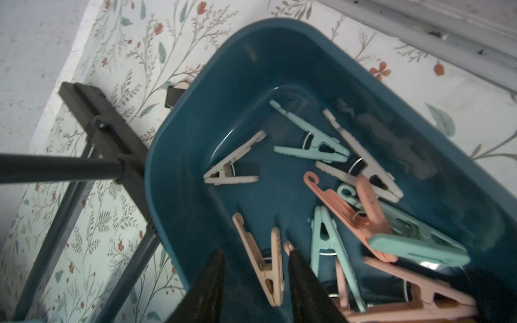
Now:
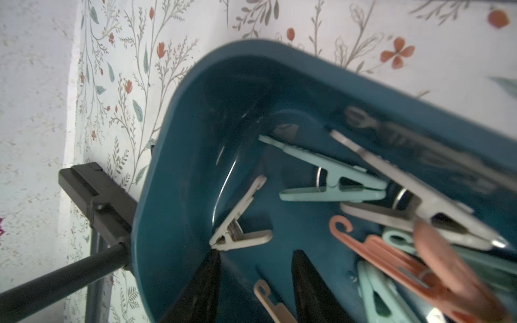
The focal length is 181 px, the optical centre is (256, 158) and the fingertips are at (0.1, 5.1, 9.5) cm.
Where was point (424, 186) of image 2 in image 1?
[371, 157]
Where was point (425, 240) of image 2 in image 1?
[362, 183]
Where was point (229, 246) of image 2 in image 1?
[222, 180]
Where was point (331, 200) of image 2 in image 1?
[311, 157]
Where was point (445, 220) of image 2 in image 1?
[377, 180]
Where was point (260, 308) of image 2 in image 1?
[234, 233]
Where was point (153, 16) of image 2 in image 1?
out of view
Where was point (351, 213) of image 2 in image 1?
[322, 168]
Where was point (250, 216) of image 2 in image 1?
[243, 163]
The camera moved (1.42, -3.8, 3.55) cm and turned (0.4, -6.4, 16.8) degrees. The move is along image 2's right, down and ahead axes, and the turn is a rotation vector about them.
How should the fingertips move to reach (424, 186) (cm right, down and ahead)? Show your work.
Same point in image 1: (371, 157)
Lens distortion: small
Corrected for the turn = (371, 157) rotated by (-0.4, 6.4, -16.8) degrees = (396, 119)
Shift in y = 119 - 186 = -67 px
Pixels from centre = 119 - 158 = -39 px
Depth = (focal length × move down - pixels from centre × move ahead) / shift = (181 × (-3.8) - (-39) × 3.55) / (-67) = (-687.8 - (-138.45)) / (-67) = -549.35 / (-67) = 8.2 cm
Right of the camera = (x - centre x) × depth / focal length = (424 - 256) × 8.2 / 181 = 7.6 cm
Down from the camera = (y - centre y) × depth / focal length = (186 - 158) × 8.2 / 181 = 1.3 cm
Offset = (right, down, depth) - fingertips = (7.6, 1.3, 8.2) - (0.1, 5.1, 9.5) = (7.5, -3.8, -1.3) cm
Between the fingers? no
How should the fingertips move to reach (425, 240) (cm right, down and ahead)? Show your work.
Same point in image 1: (362, 183)
Lens distortion: small
Corrected for the turn = (362, 183) rotated by (-0.4, 6.4, -16.8) degrees = (394, 149)
Shift in y = 149 - 240 = -91 px
Pixels from centre = 149 - 158 = -9 px
Depth = (focal length × move down - pixels from centre × move ahead) / shift = (181 × (-3.8) - (-9) × 3.55) / (-91) = (-687.8 - (-31.95)) / (-91) = -655.85 / (-91) = 7.2 cm
Right of the camera ≈ 6.8 cm
Down from the camera ≈ 3.1 cm
Offset = (right, down, depth) - fingertips = (6.8, 3.1, 7.2) - (0.1, 5.1, 9.5) = (6.7, -2.0, -2.3) cm
Between the fingers? no
